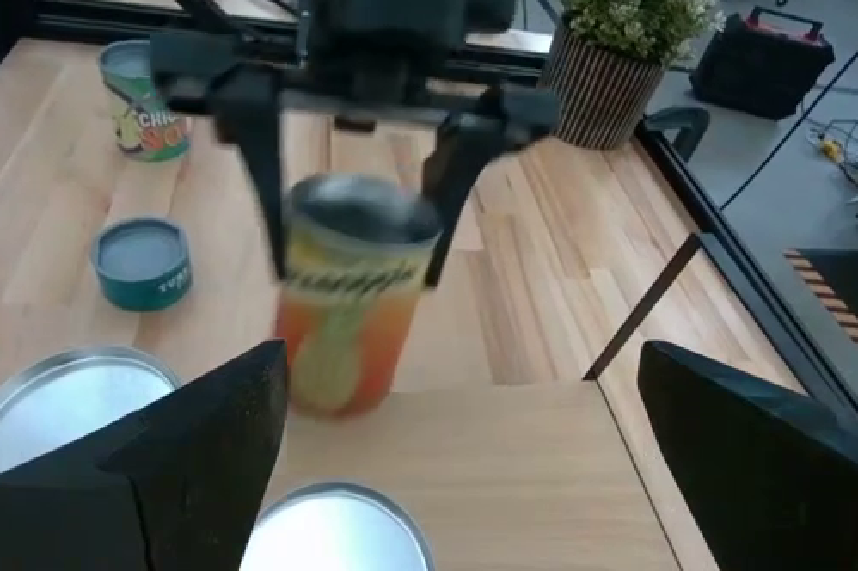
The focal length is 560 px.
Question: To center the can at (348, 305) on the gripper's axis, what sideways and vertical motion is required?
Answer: 4.2 cm left / 4.6 cm down.

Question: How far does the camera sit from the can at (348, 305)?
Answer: Roughly 24.6 cm.

